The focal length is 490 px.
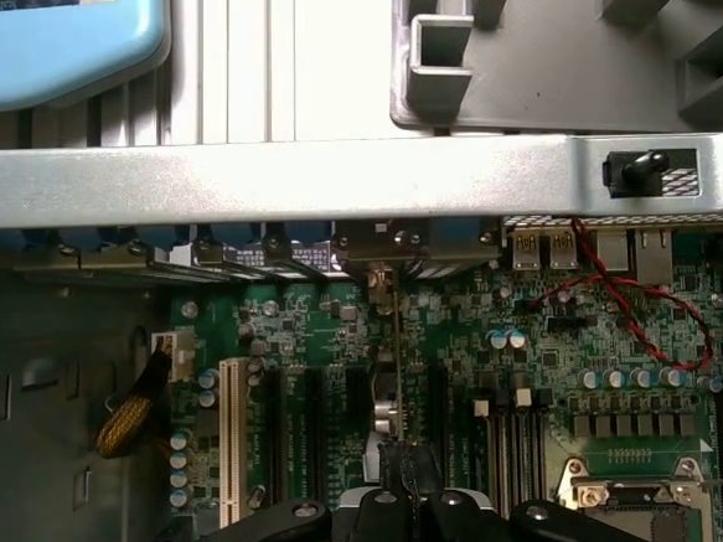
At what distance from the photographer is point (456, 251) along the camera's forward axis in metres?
0.140

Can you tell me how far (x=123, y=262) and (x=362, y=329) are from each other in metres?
0.131

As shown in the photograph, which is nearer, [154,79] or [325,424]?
[325,424]

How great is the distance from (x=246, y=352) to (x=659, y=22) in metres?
0.290

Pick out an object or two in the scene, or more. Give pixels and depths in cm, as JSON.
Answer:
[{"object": "motherboard", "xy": [531, 382], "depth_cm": 24.3}, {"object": "gpu", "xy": [394, 382], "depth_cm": 17.9}]

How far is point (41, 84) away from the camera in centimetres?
24.1

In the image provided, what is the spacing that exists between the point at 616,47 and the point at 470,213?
0.236m

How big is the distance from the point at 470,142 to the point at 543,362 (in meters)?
0.176

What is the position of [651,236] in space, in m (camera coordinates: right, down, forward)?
(0.132, -0.016, 0.218)

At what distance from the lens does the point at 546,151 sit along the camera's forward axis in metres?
0.099

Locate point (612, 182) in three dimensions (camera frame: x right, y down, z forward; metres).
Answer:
(0.051, -0.018, 0.099)

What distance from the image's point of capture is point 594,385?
235mm

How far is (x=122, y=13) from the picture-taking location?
24.2 centimetres

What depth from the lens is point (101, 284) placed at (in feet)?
0.626

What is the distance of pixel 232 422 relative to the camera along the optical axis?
23.5cm

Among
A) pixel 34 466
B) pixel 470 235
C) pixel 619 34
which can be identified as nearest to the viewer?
pixel 470 235

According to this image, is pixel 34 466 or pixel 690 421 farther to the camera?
pixel 690 421

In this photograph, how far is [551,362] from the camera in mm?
243
